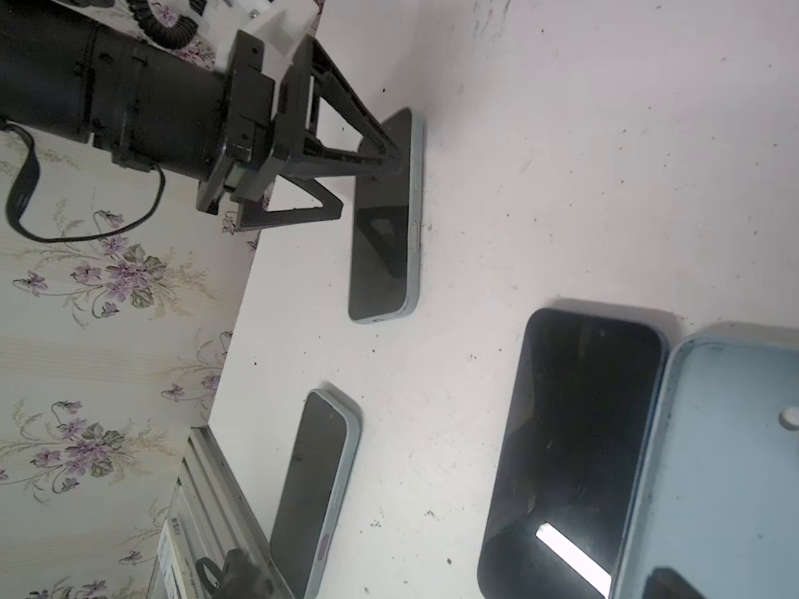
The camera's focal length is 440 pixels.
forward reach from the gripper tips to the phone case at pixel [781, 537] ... 4.5 centimetres.
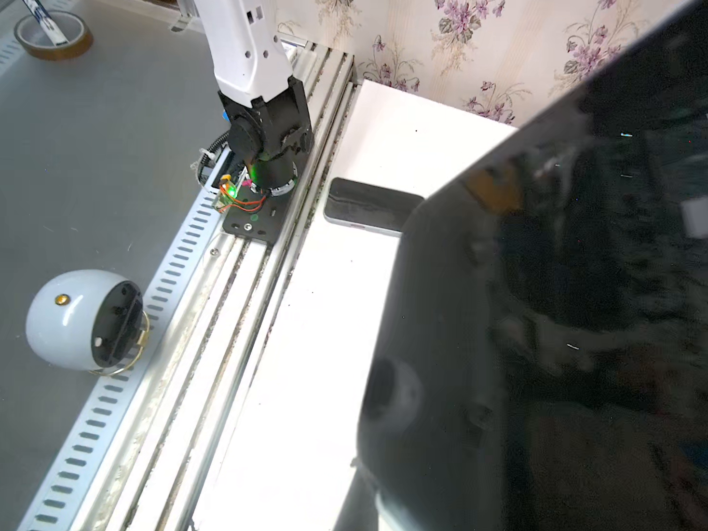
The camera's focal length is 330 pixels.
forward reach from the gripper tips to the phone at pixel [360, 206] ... 41.6 centimetres.
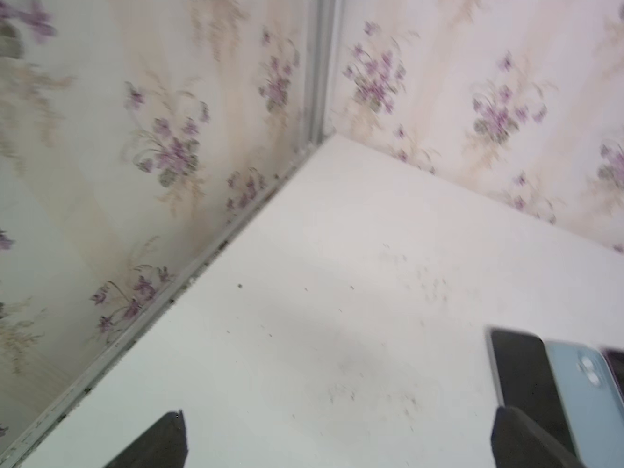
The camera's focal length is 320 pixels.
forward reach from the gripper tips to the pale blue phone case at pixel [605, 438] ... 15.6 centimetres.
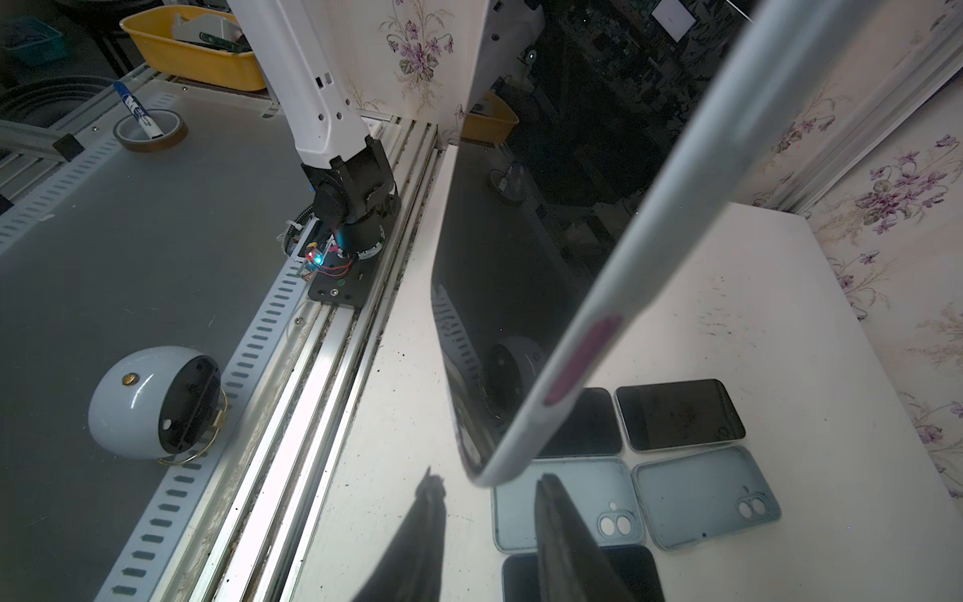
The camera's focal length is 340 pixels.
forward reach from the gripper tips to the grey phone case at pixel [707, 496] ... 17.3 centimetres.
